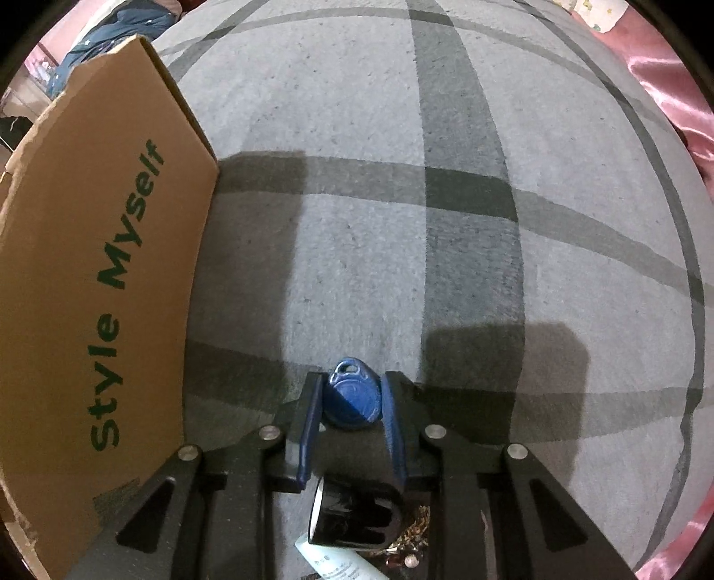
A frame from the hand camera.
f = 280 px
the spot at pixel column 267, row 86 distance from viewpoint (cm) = 15.9
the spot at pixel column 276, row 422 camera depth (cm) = 8.6
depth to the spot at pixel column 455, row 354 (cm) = 12.1
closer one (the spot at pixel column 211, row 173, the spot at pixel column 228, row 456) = spot at pixel column 228, row 456
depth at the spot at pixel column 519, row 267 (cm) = 12.5
